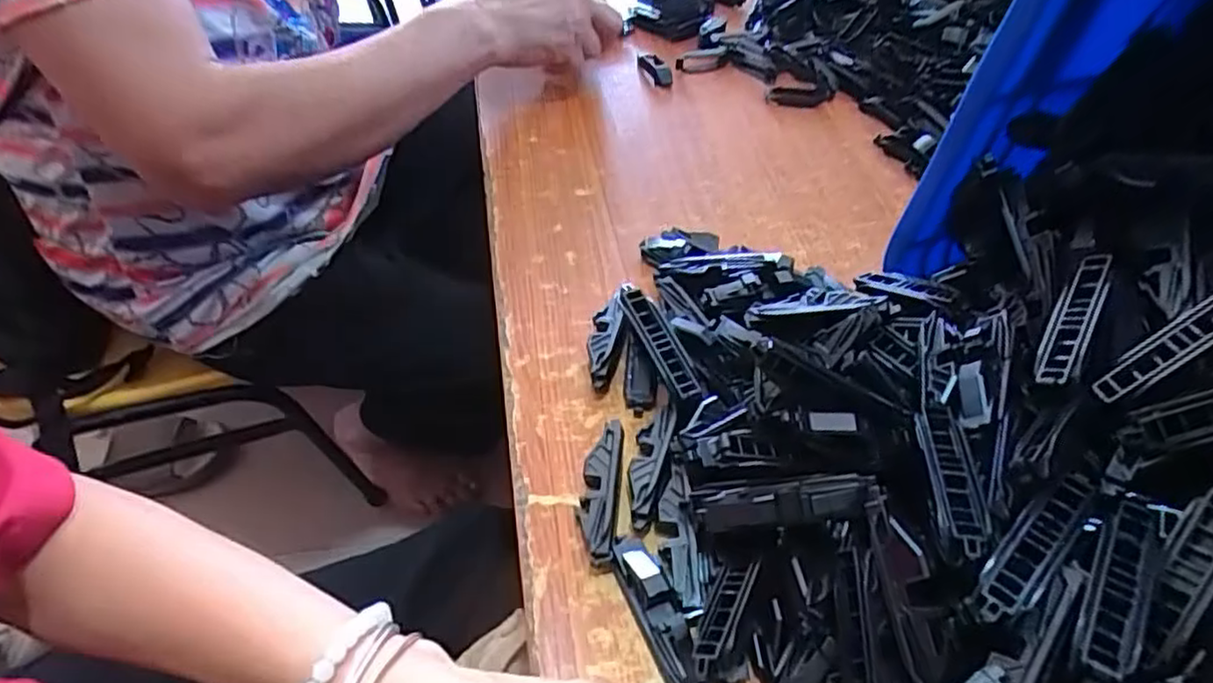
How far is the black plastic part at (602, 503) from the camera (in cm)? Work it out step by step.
Edge pixels: (608, 421), (598, 569)
Actual size ≈ 7.7 cm
Size in pixels = √((608 - 598)² + (569 - 421)²) = 148 px
Focal length ≈ 690 px
Distance from the camera = focal length × actual size / size in pixels = 690 × 7.7 / 148 = 35.9 cm
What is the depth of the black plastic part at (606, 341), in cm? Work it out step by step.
Edge pixels: (618, 289), (594, 391)
Actual size ≈ 6.4 cm
Size in pixels = √((618 - 594)² + (391 - 289)²) = 105 px
Distance from the camera = focal length × actual size / size in pixels = 690 × 6.4 / 105 = 42.1 cm
